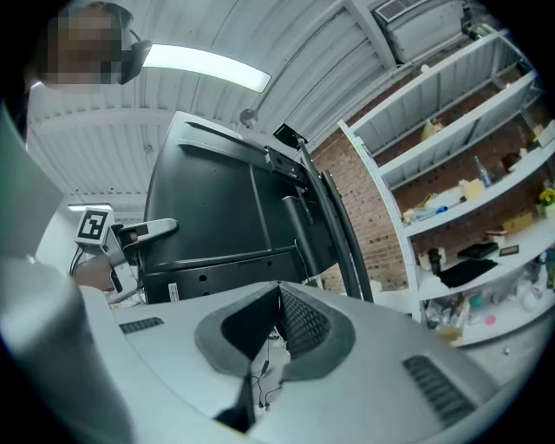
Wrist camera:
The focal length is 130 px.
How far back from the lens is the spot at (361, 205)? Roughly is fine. 1.4 metres from the camera.
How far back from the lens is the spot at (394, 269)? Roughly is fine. That's 1.1 metres.
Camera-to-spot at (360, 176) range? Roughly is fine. Roughly 1.4 metres.
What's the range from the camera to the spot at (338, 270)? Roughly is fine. About 1.7 metres.
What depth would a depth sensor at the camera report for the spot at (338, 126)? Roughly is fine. Roughly 1.5 metres.
